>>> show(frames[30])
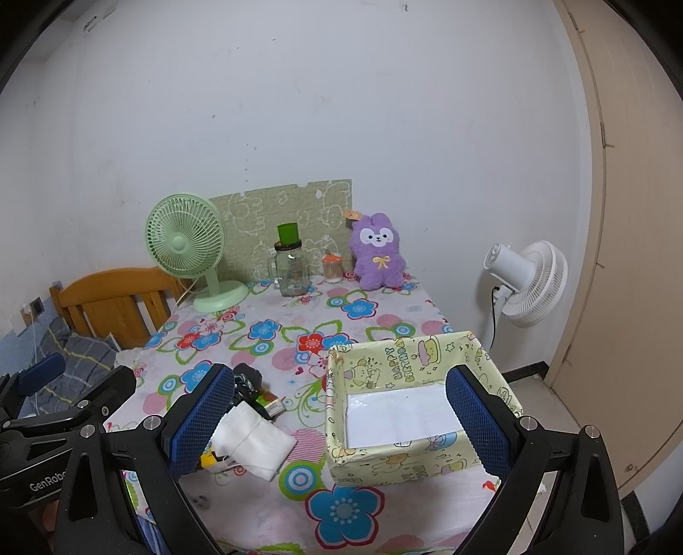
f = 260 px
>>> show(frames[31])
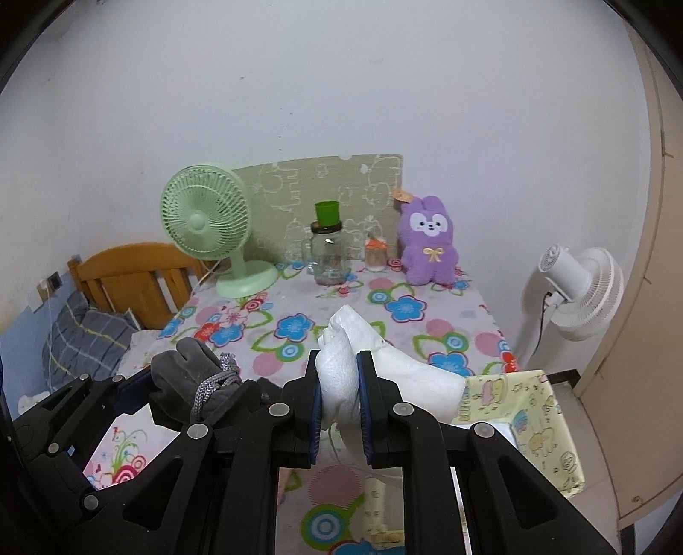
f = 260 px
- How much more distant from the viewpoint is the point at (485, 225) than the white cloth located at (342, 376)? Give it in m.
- 0.523 m
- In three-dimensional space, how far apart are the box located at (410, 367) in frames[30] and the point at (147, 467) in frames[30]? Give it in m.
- 0.332 m
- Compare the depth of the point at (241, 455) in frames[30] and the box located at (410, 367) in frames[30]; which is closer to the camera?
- The point at (241, 455) in frames[30]
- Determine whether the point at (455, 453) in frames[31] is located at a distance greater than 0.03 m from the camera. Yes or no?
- Yes
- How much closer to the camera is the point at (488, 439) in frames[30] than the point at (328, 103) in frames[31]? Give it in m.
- 0.444 m
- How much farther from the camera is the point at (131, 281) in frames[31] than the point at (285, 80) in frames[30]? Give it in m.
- 0.237 m
